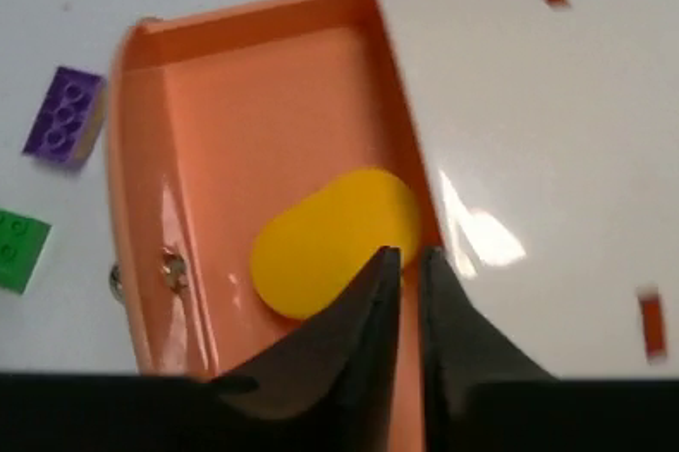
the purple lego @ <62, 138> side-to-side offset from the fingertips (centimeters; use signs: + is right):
-23.6
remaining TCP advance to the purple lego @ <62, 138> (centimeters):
21.1
